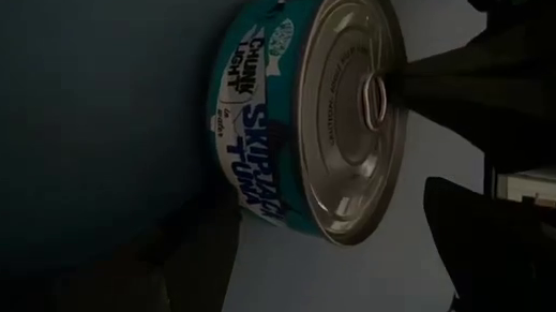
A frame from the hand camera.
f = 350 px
approach-axis distance from the gripper tips to the lid @ x=351, y=127 = 0.01 meters
pre-approach TCP alignment for the lid @ x=351, y=127 = 0.01 meters to the right; 0.02 meters up
claw tip to the can @ x=309, y=127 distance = 0.03 meters
